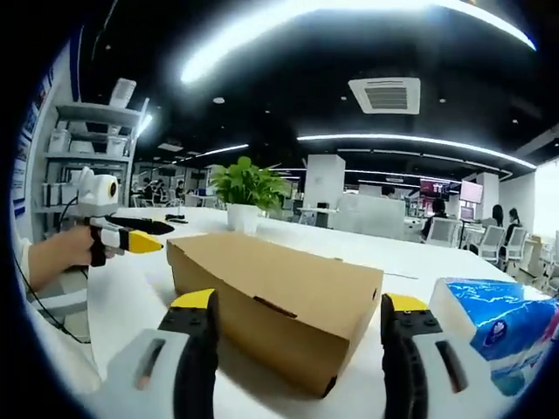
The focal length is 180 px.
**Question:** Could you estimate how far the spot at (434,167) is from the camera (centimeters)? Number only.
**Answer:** 438.1

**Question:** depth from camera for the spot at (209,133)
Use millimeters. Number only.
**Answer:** 4133

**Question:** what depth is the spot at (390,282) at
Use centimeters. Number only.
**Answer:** 37.1

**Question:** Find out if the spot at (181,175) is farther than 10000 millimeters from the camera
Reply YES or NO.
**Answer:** NO

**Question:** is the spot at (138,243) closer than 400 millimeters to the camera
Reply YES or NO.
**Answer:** YES

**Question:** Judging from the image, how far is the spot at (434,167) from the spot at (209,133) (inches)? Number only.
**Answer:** 261.8

